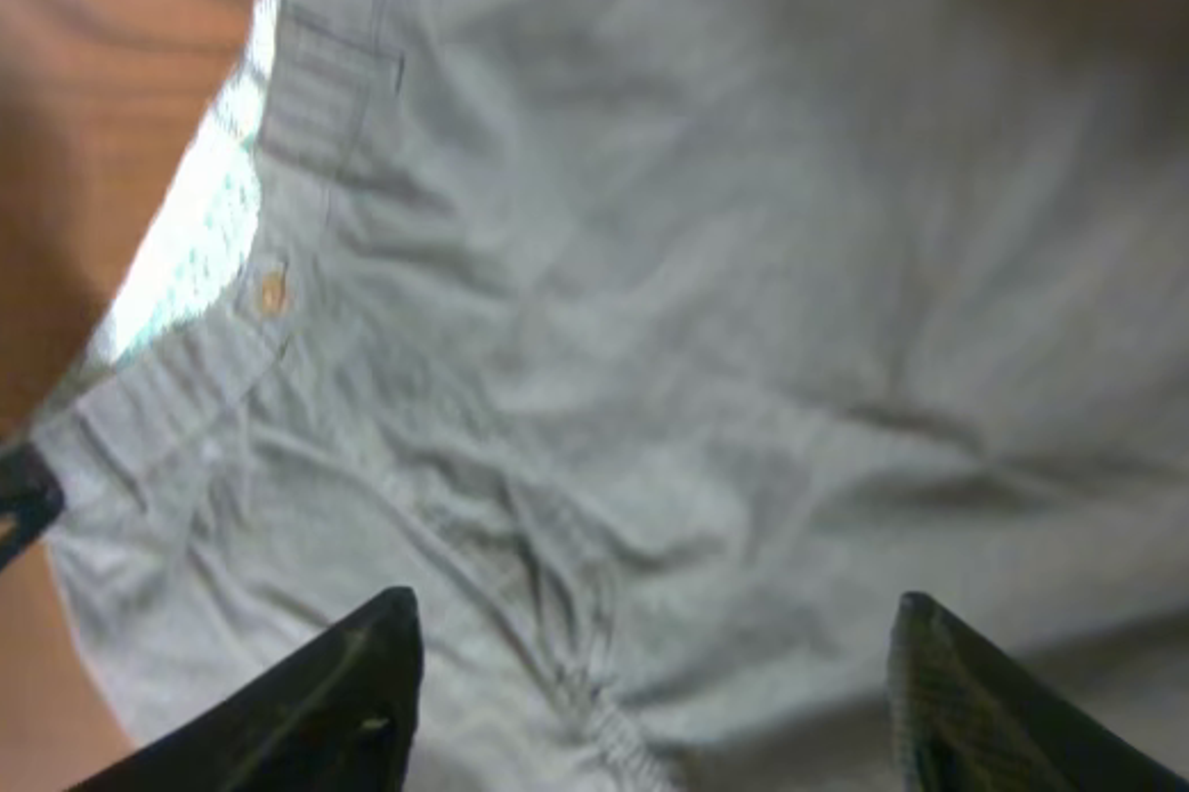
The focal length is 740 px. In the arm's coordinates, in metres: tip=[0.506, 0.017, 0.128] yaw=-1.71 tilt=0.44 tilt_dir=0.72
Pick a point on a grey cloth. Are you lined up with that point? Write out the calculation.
Grey cloth: pixel (804, 293)
Spot straight below the gripper: (810, 434)
Offset right in the image ≈ -0.004 m
Offset up in the image ≈ 0.041 m
Image right, in the arm's axes = (cos(yaw), sin(yaw)) = (cos(-1.71), sin(-1.71)) = (-0.139, -0.990)
Image up, in the arm's axes = (-sin(yaw), cos(yaw)) = (0.990, -0.139)
Move = offset right · image right + offset up · image up = -0.004 · (-0.139, -0.990) + 0.041 · (0.990, -0.139) = (0.041, -0.002) m
New position = tip + move = (0.506, 0.017) + (0.041, -0.002) = (0.547, 0.015) m
Length of the move = √(0.041² + (-0.002)²) = 0.041 m
Lined up (within 0.02 m)? 0.041 ≥ 0.02, so no
